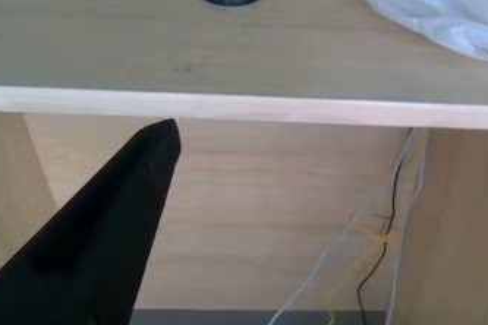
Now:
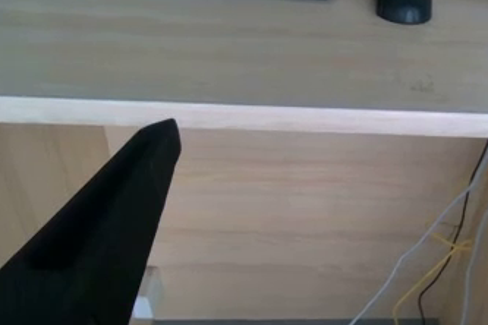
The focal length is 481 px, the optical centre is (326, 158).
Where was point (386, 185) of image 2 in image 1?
[312, 175]
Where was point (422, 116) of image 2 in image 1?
[165, 98]
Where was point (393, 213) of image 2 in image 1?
[322, 203]
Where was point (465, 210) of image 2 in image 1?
[394, 201]
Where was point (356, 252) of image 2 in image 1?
[290, 242]
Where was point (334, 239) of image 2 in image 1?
[266, 229]
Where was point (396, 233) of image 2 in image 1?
[328, 224]
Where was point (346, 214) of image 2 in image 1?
[275, 204]
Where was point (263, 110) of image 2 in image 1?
out of view
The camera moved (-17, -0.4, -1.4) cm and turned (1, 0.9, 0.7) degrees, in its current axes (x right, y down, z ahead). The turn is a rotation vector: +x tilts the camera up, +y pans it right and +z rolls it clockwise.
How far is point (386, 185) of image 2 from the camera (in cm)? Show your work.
Match in image 1: (312, 175)
Lens distortion: small
With the camera's turn undone = (312, 175) rotated by (-1, -0.9, -0.7) degrees = (305, 184)
Parallax in x = 305 − 386 = -81 px
Pixels from centre = 305 − 326 = -21 px
Depth = (focal length × move right − pixels from centre × move ahead) ÷ parallax = (481 × (-17) − (-21) × (-1.4)) ÷ (-81) = (-8177 − 29.4) ÷ (-81) = -8206.4 ÷ (-81) = 101.3 cm
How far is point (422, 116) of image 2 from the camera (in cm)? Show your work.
Match in image 1: (165, 98)
Lens distortion: small
With the camera's turn undone = (165, 98) rotated by (-1, -0.9, -0.7) degrees = (156, 108)
Parallax in x = 156 − 422 = -266 px
Pixels from centre = 156 − 326 = -170 px
Depth = (focal length × move right − pixels from centre × move ahead) ÷ parallax = (481 × (-17) − (-170) × (-1.4)) ÷ (-266) = (-8177 − 238) ÷ (-266) = -8415 ÷ (-266) = 31.6 cm
